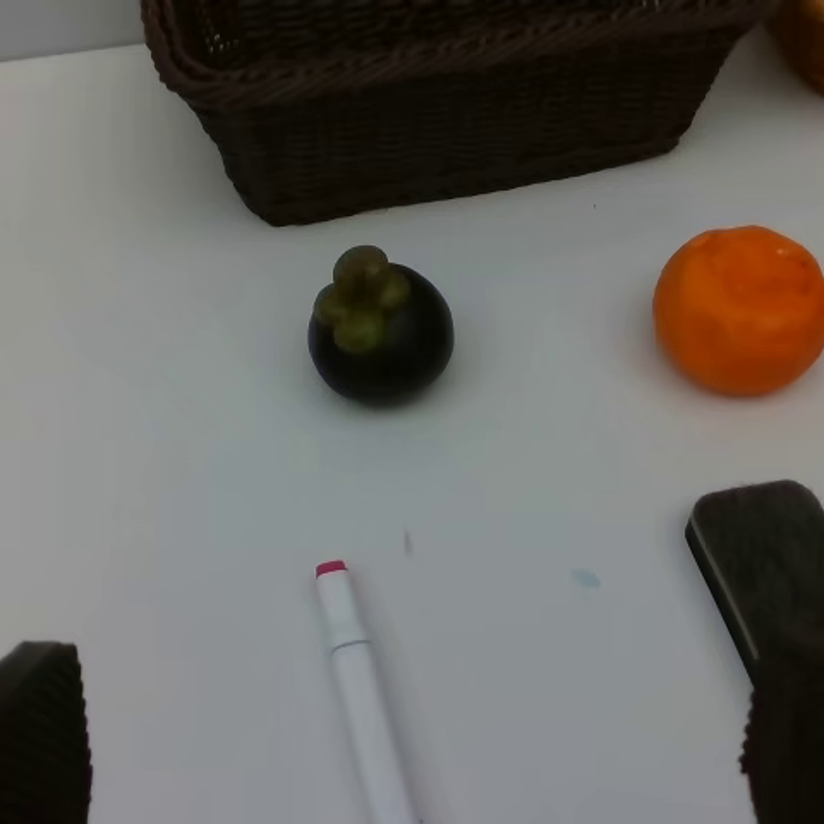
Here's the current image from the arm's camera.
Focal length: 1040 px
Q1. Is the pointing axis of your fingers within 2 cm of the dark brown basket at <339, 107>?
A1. No.

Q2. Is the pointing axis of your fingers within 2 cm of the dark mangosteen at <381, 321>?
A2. No.

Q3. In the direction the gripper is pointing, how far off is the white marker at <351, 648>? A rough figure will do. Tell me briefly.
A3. 21 cm forward.

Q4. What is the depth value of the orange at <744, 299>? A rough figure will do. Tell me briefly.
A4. Close to 40 cm.

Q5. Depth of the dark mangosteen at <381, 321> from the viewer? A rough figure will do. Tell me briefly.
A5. 40 cm.

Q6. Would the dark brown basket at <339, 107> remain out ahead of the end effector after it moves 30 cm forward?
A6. Yes.

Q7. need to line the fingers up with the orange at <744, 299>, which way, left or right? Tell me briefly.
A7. Right.

